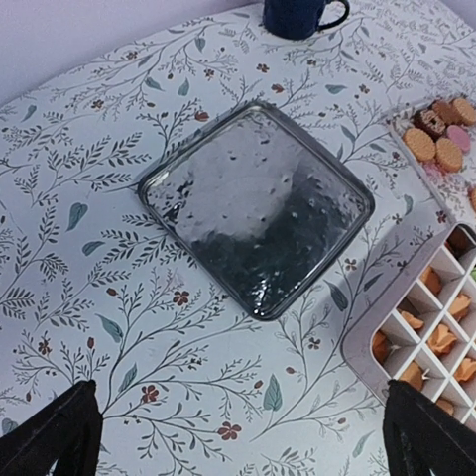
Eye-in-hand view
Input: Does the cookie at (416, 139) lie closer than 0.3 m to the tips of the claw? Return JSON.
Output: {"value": false}
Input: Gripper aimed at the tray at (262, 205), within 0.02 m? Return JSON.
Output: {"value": false}
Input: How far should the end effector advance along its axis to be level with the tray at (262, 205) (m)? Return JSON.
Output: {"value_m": 0.248}
